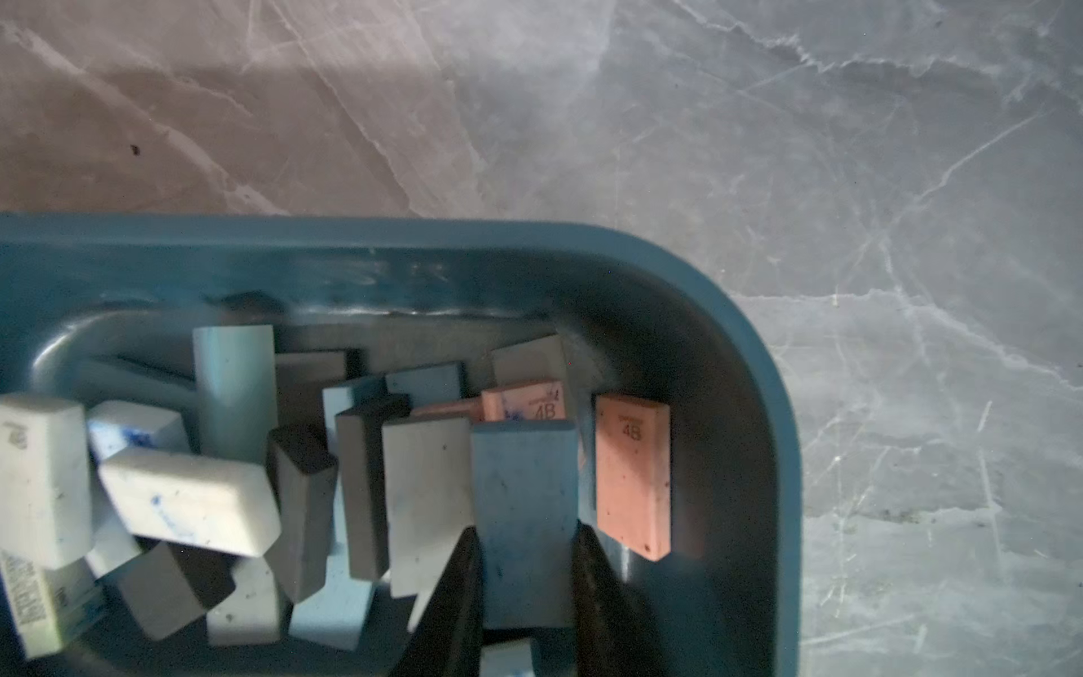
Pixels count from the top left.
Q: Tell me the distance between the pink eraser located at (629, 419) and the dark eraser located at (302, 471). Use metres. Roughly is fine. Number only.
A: 0.10
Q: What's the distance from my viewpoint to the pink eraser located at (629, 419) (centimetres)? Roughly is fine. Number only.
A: 12
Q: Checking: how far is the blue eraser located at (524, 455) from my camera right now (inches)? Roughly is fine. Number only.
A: 3
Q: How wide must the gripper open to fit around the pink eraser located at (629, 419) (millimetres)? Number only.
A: 25
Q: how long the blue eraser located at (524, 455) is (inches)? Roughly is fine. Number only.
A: 2
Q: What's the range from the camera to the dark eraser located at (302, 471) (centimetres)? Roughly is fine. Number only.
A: 11
